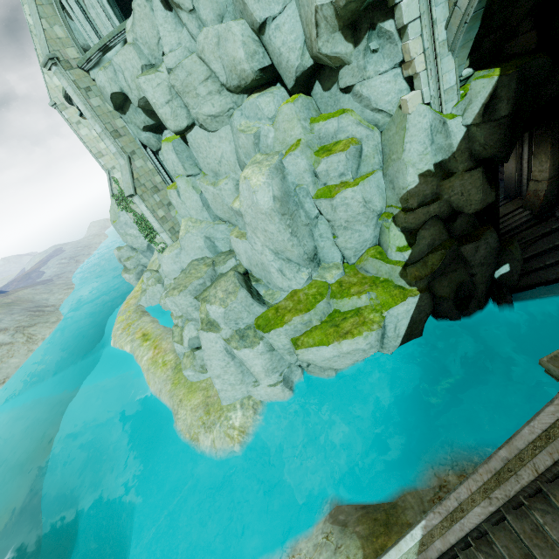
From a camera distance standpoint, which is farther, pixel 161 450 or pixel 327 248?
pixel 161 450

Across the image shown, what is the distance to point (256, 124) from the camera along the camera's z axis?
11375mm

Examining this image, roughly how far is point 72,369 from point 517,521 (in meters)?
34.6

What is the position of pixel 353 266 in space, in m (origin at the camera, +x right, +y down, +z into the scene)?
(3.26, -0.56, 12.36)

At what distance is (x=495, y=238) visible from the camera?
32.5ft

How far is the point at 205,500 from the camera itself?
10.5 metres

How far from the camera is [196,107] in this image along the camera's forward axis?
11844 mm

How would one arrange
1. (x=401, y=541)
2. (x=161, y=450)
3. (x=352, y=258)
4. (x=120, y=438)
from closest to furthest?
(x=401, y=541), (x=352, y=258), (x=161, y=450), (x=120, y=438)

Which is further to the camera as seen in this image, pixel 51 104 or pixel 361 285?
pixel 51 104

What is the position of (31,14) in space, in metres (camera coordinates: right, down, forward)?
(-11.48, -12.29, 12.96)

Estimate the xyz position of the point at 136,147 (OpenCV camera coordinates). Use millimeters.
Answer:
(-8183, -7582, 16016)

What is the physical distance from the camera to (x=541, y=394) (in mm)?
8727

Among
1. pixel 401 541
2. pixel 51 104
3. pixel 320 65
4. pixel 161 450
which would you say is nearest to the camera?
pixel 401 541

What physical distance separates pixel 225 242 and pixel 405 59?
36.6 feet

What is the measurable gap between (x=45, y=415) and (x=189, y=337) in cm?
2121

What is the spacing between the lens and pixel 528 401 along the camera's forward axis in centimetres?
870

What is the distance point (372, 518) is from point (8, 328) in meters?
40.8

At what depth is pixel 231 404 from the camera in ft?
41.0

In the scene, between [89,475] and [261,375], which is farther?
[89,475]

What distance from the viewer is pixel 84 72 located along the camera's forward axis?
46.0 ft

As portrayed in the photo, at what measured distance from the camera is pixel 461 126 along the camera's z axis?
335 inches

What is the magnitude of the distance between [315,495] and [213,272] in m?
10.3

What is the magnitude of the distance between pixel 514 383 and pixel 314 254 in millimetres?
8260
